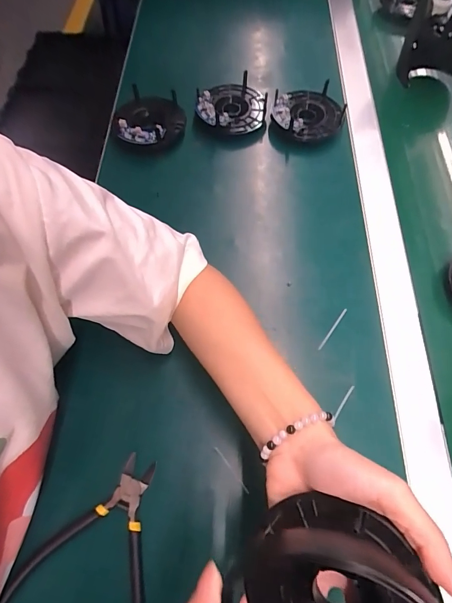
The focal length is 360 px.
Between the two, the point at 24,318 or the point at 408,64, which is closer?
the point at 24,318

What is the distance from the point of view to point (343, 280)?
1.311 ft

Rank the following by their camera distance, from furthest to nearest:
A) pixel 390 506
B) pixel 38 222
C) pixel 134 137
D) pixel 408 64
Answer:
pixel 408 64, pixel 134 137, pixel 38 222, pixel 390 506

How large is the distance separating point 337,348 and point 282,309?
0.233ft

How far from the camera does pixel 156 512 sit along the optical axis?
0.305 m

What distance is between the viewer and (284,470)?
22.2 centimetres

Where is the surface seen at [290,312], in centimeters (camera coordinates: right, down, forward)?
(7.1, 1.2, 39.3)

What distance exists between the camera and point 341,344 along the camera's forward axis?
0.376 meters

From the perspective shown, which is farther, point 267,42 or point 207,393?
point 267,42

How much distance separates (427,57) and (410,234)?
33.9 cm

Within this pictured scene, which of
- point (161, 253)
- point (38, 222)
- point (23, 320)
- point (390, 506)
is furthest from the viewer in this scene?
point (161, 253)

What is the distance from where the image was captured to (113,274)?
24.7 centimetres

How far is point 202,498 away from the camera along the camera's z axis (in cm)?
31.2

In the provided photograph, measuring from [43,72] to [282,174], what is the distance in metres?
1.037

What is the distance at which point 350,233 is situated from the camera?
414mm

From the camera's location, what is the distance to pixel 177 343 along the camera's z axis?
13.61 inches

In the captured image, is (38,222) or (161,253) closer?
(38,222)

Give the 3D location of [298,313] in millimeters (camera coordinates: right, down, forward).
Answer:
(79, 14, 392)

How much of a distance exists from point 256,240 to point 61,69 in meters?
1.037

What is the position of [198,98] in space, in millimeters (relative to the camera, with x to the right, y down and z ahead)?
(-38, -282, 499)

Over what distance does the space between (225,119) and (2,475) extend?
18.48 inches

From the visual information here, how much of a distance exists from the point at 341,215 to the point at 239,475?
0.302m

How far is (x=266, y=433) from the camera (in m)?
0.240
